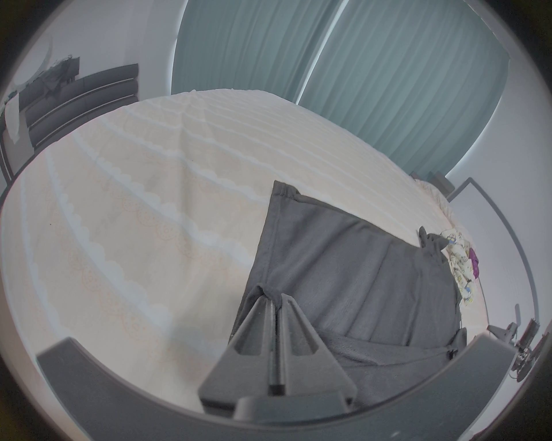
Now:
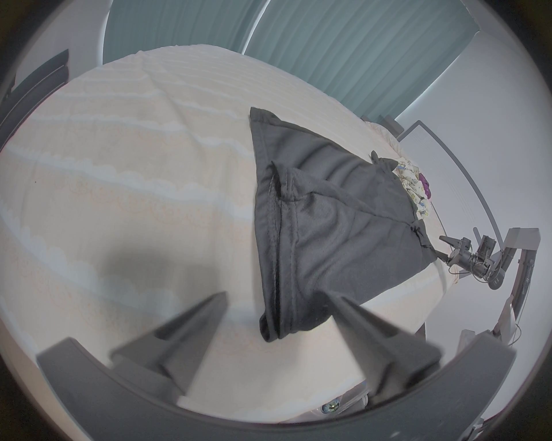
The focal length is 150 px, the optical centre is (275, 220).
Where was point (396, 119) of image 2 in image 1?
[446, 176]
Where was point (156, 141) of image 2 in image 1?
[149, 228]
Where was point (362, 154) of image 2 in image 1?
[409, 233]
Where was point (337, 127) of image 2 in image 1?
[383, 197]
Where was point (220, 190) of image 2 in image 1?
[191, 316]
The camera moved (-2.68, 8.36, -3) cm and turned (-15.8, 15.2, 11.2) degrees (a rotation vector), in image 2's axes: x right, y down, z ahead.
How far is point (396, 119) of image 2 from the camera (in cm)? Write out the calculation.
Match in image 1: (446, 176)
Lens distortion: too large to triangulate
Estimated depth ≈ 129.6 cm
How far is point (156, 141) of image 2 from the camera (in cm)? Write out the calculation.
Match in image 1: (149, 228)
Lens distortion: too large to triangulate
Estimated depth ≈ 11.2 cm
